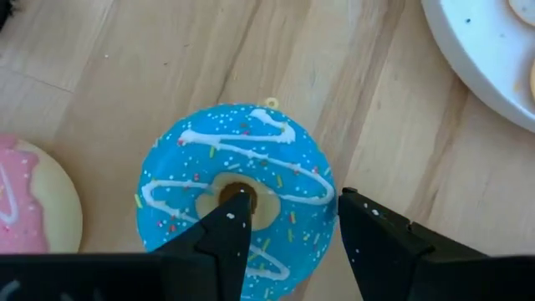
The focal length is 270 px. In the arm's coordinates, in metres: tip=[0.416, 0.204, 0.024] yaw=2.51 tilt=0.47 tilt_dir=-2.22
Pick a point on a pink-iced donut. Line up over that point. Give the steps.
Pink-iced donut: pixel (26, 201)
Where the gripper would land: (295, 197)
Offset right in the picture ≈ -0.099 m
Offset up in the picture ≈ 0.000 m
Picture right, in the arm's axes = (cos(yaw), sin(yaw)) = (cos(2.51), sin(2.51)) = (-0.807, 0.590)
Picture up, in the arm's axes = (-sin(yaw), cos(yaw)) = (-0.590, -0.807)
Move = offset right · picture right + offset up · picture up = -0.099 · (-0.807, 0.590) + 0.000 · (-0.590, -0.807) = (0.080, -0.058) m
New position = tip + move = (0.416, 0.204) + (0.080, -0.058) = (0.496, 0.146) m
Distance to move = √(0.080² + (-0.058)²) = 0.099 m
Already lined up (within 0.02 m)? 0.099 ≥ 0.02, so no
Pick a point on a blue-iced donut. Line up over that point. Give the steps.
Blue-iced donut: pixel (238, 167)
Where the gripper would land: (295, 197)
Offset right in the picture ≈ -0.021 m
Offset up in the picture ≈ 0.012 m
Picture right, in the arm's axes = (cos(yaw), sin(yaw)) = (cos(2.51), sin(2.51)) = (-0.807, 0.590)
Picture up, in the arm's axes = (-sin(yaw), cos(yaw)) = (-0.590, -0.807)
Move = offset right · picture right + offset up · picture up = -0.021 · (-0.807, 0.590) + 0.012 · (-0.590, -0.807) = (0.010, -0.022) m
New position = tip + move = (0.416, 0.204) + (0.010, -0.022) = (0.426, 0.182) m
Distance to move = √(0.010² + (-0.022)²) = 0.024 m
Already lined up (within 0.02 m)? 0.024 ≥ 0.02, so no
